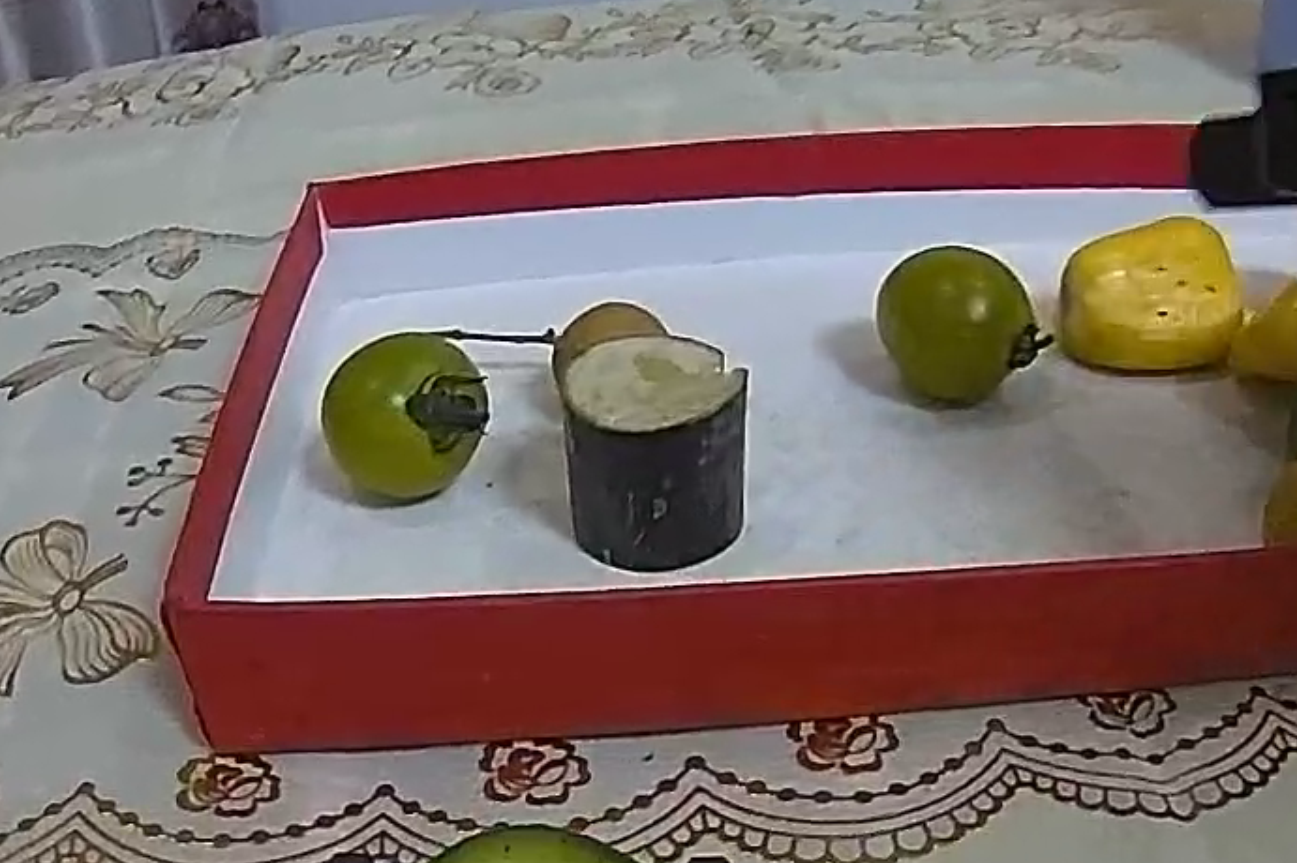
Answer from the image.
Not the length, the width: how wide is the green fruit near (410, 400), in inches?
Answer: 1.4 inches
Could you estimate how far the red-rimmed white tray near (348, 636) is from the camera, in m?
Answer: 0.222 metres
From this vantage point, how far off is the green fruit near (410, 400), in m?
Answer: 0.278 metres
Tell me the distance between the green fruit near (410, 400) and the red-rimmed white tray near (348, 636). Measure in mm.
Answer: 71 millimetres
